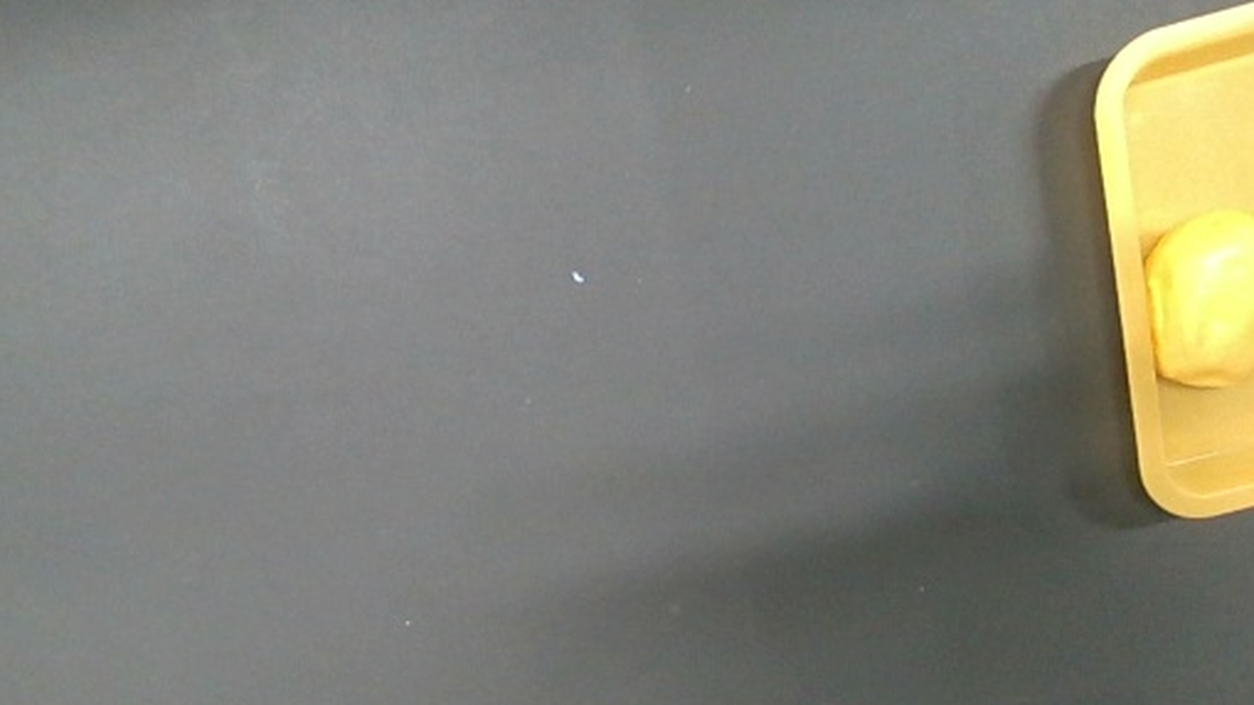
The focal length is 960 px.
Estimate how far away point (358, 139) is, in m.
0.513
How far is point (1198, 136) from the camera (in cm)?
51.2
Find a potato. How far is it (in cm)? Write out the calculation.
Location: (1218, 297)
Edges: (1210, 213), (1223, 385)
Span in the image = √((1223 − 1210)² + (385 − 213)²) = 172 px
True span ≈ 9.1 cm
Depth = focal length × true span / span in the image = 960 × 9.1 / 172 = 50.8 cm
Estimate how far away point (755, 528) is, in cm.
55.9
